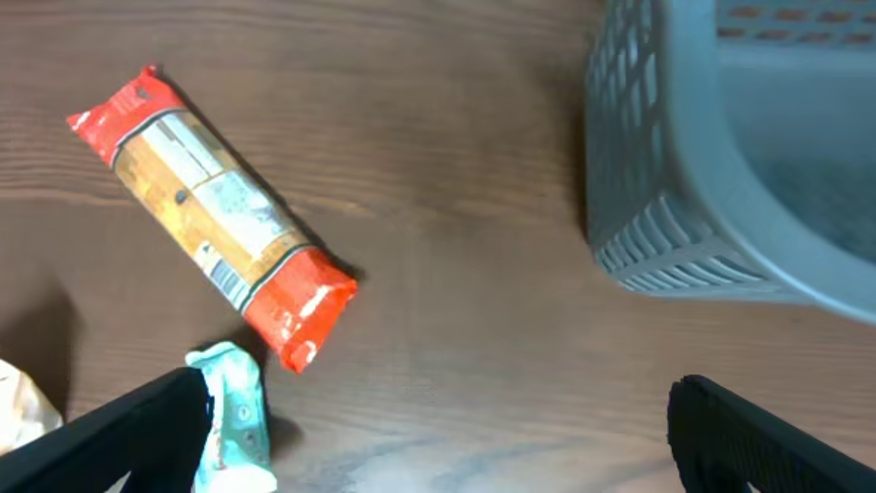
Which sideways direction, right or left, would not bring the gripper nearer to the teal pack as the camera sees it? right
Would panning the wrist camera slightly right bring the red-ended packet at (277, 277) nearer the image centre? no
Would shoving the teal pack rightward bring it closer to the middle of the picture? yes
